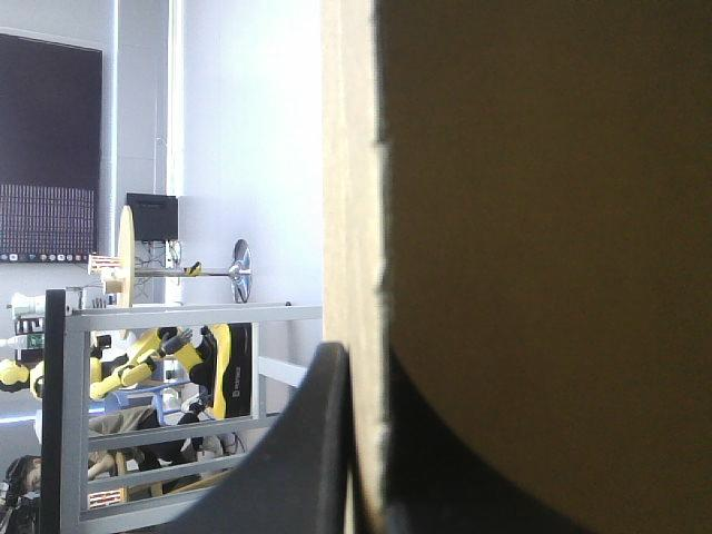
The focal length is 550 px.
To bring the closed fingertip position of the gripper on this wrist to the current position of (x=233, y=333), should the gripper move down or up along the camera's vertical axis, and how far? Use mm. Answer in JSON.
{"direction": "down", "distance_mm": 444}

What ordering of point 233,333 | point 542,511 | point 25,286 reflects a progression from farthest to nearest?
point 25,286 > point 233,333 > point 542,511

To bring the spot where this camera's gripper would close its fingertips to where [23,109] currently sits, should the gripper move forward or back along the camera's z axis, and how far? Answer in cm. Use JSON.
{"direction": "forward", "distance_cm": 405.7}

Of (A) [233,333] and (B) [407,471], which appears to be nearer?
(B) [407,471]

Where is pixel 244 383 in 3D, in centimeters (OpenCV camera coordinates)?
(-54.9, 73.6, 282.3)

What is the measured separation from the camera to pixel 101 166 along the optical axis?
439.9 cm

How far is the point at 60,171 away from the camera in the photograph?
13.994 ft

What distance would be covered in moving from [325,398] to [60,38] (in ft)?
16.551

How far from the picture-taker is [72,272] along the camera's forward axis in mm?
4257

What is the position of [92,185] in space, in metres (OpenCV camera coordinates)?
(-2.034, -0.429, 4.360)

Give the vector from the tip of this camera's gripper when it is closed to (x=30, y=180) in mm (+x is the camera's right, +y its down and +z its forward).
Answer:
(-2408, -474, 4048)

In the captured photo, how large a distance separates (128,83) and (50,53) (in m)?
0.577

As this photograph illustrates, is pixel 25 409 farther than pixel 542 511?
Yes

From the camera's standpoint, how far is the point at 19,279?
409.1 centimetres

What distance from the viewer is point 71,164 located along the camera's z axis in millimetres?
4303

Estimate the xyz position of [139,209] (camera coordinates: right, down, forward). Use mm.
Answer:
(-1669, -236, 4355)

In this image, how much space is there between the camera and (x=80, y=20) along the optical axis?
439.0 cm

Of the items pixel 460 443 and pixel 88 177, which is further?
pixel 88 177

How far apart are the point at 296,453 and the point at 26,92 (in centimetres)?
491.6

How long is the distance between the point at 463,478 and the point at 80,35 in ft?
16.718

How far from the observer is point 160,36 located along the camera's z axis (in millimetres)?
4641

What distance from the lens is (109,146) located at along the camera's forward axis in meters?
4.430

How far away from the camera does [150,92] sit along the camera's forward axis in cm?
457.1

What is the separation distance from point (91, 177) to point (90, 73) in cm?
82.7

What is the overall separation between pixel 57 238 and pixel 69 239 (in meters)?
0.082

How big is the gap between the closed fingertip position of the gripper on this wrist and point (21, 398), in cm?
408.7

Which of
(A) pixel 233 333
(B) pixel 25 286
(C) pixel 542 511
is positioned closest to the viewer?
(C) pixel 542 511
